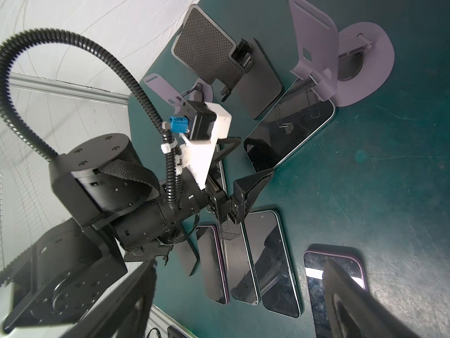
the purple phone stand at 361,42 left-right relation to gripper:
right
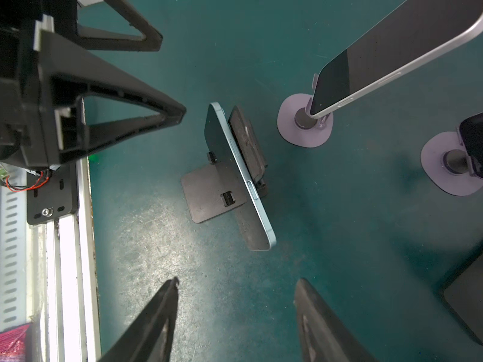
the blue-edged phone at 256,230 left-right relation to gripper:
right
